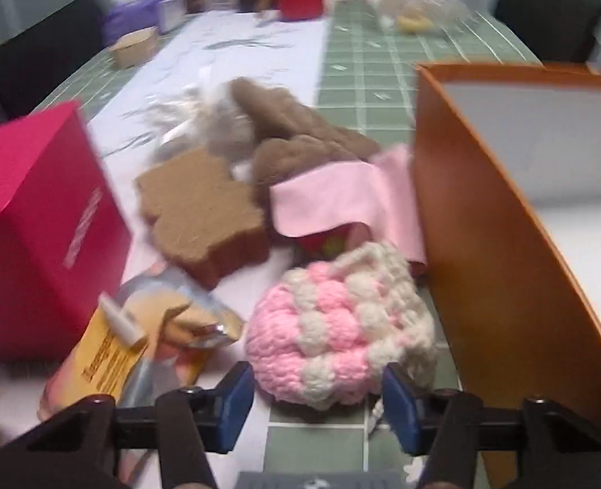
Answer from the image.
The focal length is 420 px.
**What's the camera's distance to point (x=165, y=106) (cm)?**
around 36.0 cm

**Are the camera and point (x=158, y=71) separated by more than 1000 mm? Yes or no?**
no

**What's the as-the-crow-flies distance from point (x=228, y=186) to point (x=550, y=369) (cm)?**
around 23.3 cm

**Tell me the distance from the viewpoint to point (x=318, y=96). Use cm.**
around 45.3 cm

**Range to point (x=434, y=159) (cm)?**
around 20.7 cm

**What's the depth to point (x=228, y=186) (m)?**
around 0.290 m

